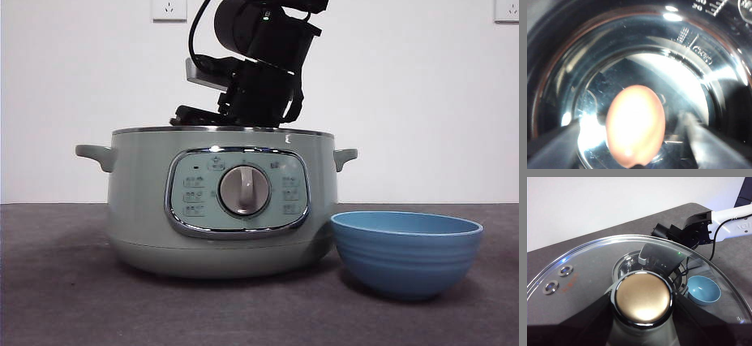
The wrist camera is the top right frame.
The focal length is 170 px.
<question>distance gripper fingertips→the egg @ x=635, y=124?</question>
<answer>0.033m.</answer>
